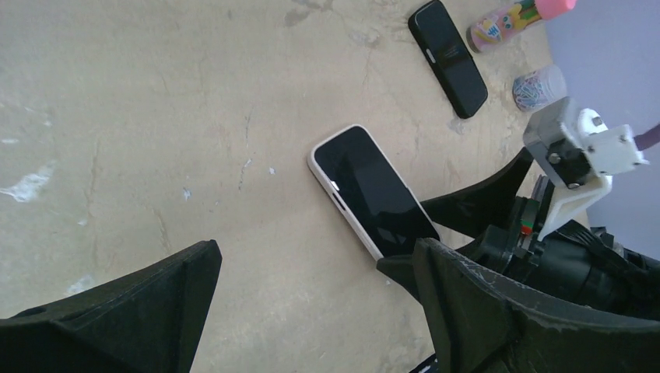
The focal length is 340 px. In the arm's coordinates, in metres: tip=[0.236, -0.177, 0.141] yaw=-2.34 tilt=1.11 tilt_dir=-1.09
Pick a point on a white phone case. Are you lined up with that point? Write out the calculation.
White phone case: pixel (360, 229)
Spot straight below the gripper: (229, 247)
Gap right in the image ≈ 0.111 m
Gap up in the image ≈ 0.017 m
Image right, in the arm's axes = (cos(yaw), sin(yaw)) = (cos(-2.34), sin(-2.34)) = (-0.696, -0.718)
Image up, in the arm's axes = (-sin(yaw), cos(yaw)) = (0.718, -0.696)
Move = gap right × image right + gap up × image up = 0.111 × (-0.696, -0.718) + 0.017 × (0.718, -0.696) = (-0.065, -0.092) m
Target = tip + move = (0.236, -0.177) + (-0.065, -0.092) = (0.171, -0.269) m
Distance to move = √((-0.065)² + (-0.092)²) = 0.113 m
Lined up (within 0.02 m)? 0.113 ≥ 0.02, so no
